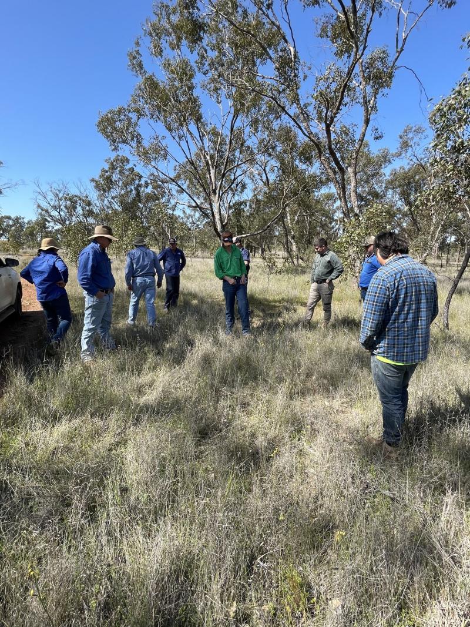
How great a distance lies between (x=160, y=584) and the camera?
4.70ft

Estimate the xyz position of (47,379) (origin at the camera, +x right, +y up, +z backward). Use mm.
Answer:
(-2105, -738, -3312)

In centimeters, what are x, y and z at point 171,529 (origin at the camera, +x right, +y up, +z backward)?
(-36, -124, -169)

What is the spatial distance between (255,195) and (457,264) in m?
32.6

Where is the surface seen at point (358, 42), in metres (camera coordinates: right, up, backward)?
(2.74, 6.04, -6.58)

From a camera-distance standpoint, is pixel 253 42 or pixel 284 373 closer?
pixel 284 373

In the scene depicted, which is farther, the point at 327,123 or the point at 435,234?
the point at 435,234

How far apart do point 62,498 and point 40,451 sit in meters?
0.54

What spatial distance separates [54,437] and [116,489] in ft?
2.75

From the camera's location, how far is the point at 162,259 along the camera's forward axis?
7457 millimetres

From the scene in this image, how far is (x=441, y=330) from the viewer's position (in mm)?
5715

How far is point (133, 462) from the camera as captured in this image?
218 cm

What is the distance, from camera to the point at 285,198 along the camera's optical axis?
43.2 feet

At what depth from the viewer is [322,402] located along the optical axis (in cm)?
328

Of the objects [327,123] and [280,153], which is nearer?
[327,123]

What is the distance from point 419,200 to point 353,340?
272 cm

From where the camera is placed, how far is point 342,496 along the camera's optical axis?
197cm

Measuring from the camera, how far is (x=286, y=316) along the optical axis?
23.3 feet

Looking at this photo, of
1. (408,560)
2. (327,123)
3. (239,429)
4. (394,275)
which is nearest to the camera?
(408,560)

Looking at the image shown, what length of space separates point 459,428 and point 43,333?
617 centimetres

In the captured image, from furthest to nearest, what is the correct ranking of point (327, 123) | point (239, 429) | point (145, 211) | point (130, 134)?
point (145, 211), point (130, 134), point (327, 123), point (239, 429)

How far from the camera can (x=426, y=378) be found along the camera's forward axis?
350 cm

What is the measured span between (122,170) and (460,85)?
89.3ft
